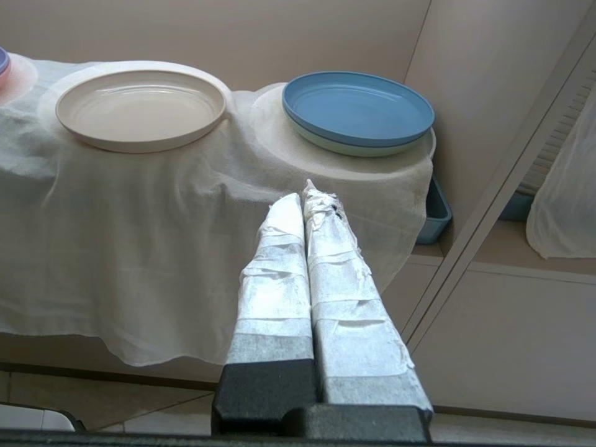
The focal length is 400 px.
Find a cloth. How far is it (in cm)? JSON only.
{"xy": [54, 236], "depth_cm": 45.7}
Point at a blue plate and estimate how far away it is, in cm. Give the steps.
Location: (355, 107)
Edge pixels: (283, 95), (432, 122)
Span in the image = sqrt((432 - 283)**2 + (122 - 95)**2) = 151 px
Physical span ~ 19.1 cm
Depth = focal length * physical span / span in the image = 400 * 19.1 / 151 = 50.6 cm
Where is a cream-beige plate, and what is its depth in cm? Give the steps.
Location: (136, 112)
Edge pixels: (56, 111), (223, 111)
Span in the image = 223 - 56 = 167 px
Physical span ~ 19.5 cm
Depth = focal length * physical span / span in the image = 400 * 19.5 / 167 = 46.7 cm
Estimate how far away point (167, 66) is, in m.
0.579
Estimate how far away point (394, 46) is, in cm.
63.9
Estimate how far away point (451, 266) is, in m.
0.479
